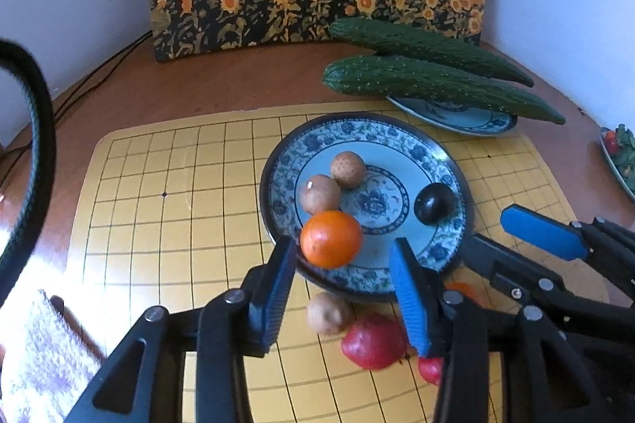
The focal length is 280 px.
true width of the dark plum	3.0 centimeters
the blue patterned plate distance from viewpoint	21.4 centimeters
distance from the red fruit at 375,340 to the brown fruit at 328,313	2.8 centimeters
distance from camera to the red fruit at 375,340	11.4 centimeters
distant one of the dark plum, the brown fruit at 328,313	the dark plum
